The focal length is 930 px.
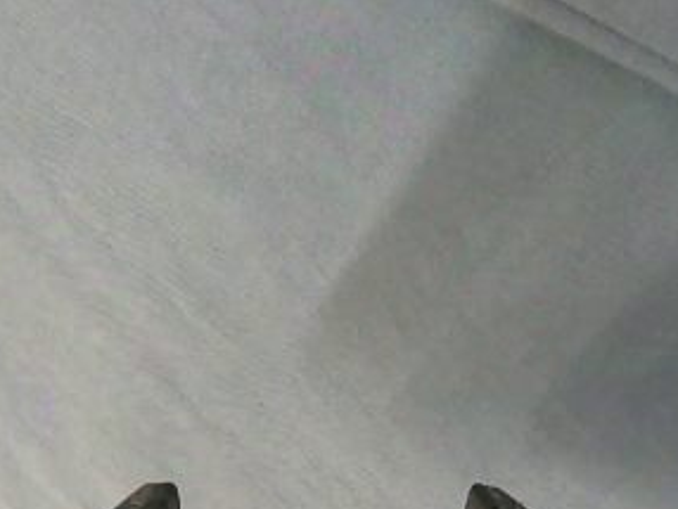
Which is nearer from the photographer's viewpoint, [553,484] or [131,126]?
[553,484]

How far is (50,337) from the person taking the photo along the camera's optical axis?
0.218 metres

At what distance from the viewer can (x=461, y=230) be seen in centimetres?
15.5

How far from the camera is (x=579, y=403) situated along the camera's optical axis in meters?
0.152

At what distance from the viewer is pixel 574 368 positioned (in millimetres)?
151

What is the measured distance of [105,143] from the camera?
19.1 centimetres

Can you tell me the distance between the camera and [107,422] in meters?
0.216

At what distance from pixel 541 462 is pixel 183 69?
3.77 inches

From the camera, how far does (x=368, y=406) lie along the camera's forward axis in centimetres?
17.5

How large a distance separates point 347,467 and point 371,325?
32mm

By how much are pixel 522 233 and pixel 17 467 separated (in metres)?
0.159

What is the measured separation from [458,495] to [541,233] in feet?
0.177

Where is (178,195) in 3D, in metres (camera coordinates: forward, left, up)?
(0.184, 0.031, 0.011)

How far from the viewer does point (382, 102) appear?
0.511 ft

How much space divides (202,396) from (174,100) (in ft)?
0.203

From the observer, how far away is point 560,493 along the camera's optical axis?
15.8 centimetres

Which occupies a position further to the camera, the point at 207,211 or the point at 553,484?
the point at 207,211

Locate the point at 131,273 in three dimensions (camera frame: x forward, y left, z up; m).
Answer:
(0.198, 0.044, -0.004)

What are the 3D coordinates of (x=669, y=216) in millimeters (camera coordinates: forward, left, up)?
(136, -48, 5)

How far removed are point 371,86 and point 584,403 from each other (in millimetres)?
63
